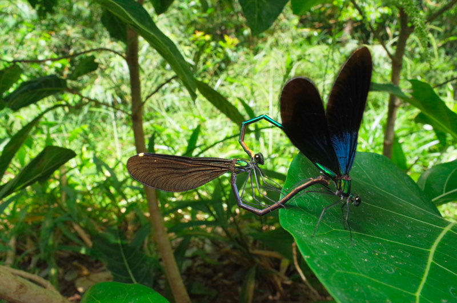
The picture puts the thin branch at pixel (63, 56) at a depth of 51.2 centimetres.
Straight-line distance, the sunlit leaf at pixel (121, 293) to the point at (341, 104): 23.3 centimetres.
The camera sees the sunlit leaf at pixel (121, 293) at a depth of 36.3 centimetres.
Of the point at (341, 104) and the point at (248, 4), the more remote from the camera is the point at (248, 4).
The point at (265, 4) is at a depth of 53.7 centimetres.
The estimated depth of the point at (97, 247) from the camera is 59.6 centimetres.
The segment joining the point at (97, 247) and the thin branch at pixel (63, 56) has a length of 24.8 centimetres.
